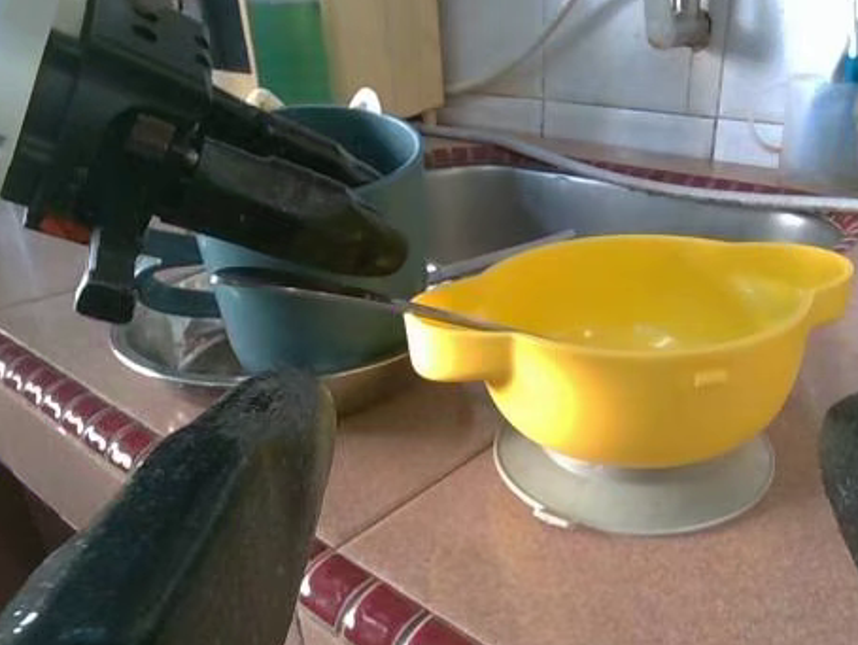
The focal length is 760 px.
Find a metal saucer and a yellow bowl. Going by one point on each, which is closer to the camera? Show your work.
Metal saucer: pixel (569, 492), depth ≈ 24.2 cm
Yellow bowl: pixel (673, 360), depth ≈ 19.9 cm
Compare the depths: 19.9 < 24.2
Closer: yellow bowl
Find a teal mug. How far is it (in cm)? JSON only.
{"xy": [278, 330], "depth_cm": 25.9}
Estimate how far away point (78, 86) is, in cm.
16.5
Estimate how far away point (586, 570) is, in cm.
21.7
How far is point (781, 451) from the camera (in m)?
0.269
